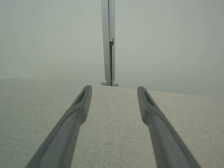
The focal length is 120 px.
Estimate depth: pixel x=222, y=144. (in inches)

Depth: 8.3 inches.

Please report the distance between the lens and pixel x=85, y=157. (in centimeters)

19.8 centimeters.

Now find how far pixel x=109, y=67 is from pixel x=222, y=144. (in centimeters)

Somewhere around 58.7 centimeters.

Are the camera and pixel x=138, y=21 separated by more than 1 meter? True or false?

false

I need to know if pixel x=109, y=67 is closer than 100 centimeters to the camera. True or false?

true

